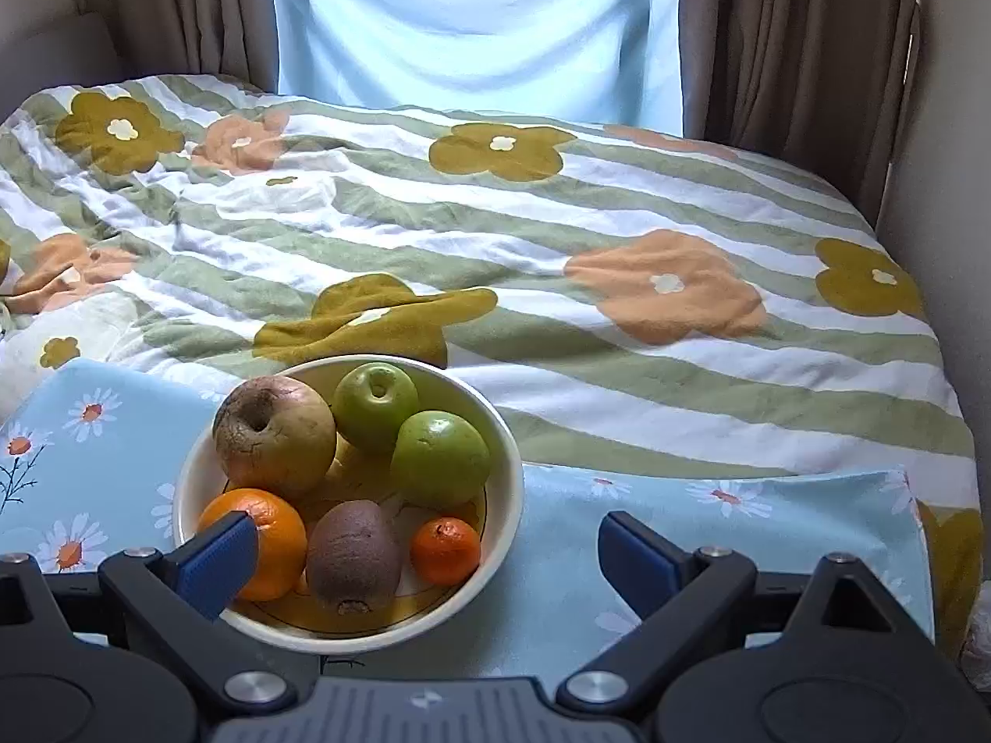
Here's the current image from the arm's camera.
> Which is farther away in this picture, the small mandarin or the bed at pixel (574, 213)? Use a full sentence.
Seen from the camera, of the small mandarin and the bed the further one is the bed.
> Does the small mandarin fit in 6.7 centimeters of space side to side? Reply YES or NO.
YES
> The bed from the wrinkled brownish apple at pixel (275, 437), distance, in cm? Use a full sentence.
Between the bed and the wrinkled brownish apple, the distance is 73.1 centimeters.
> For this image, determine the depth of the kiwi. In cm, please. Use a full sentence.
The kiwi has a depth from the camera of 27.4 centimeters.
